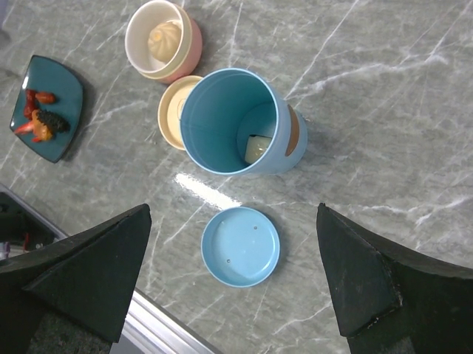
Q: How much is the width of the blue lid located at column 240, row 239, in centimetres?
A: roughly 11.1 cm
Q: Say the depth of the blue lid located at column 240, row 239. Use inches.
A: roughly 17.0 in
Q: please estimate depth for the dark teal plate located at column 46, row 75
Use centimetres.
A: roughly 58.5 cm
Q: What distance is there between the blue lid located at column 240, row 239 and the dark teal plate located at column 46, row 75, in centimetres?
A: roughly 51.8 cm
